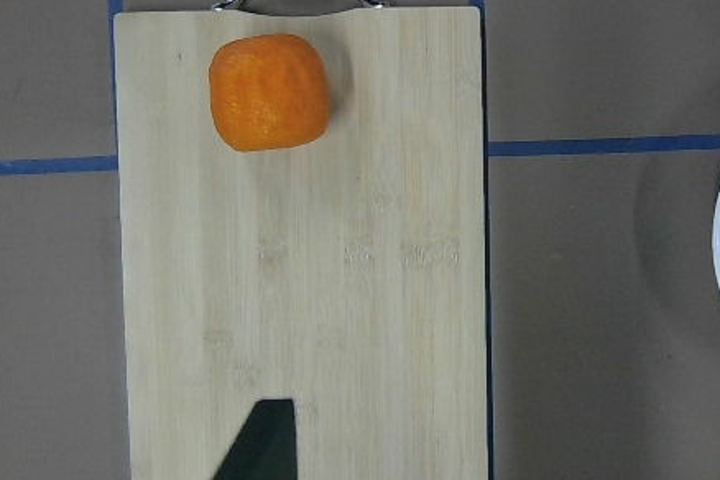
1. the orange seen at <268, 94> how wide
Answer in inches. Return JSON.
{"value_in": 2.7}
